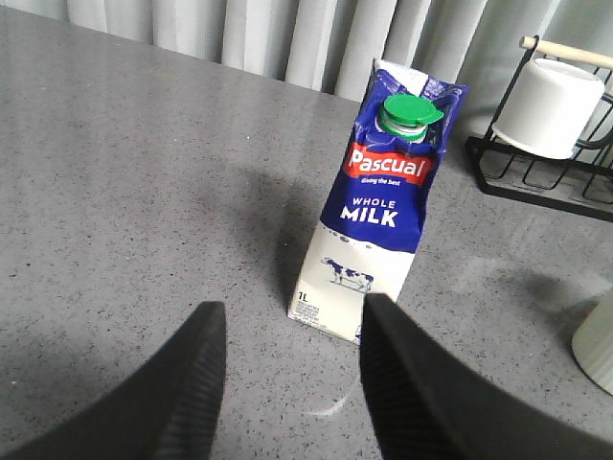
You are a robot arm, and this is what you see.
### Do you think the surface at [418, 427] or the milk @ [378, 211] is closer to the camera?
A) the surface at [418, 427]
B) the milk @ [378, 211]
A)

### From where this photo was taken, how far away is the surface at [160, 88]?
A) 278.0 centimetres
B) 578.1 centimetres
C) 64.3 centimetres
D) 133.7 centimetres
C)

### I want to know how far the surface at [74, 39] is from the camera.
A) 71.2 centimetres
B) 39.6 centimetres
A)

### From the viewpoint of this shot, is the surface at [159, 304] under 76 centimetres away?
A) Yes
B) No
A)

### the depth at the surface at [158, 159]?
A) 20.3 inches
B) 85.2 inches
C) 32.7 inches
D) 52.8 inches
A)

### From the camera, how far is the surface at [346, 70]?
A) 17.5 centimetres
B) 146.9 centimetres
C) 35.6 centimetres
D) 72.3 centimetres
D)

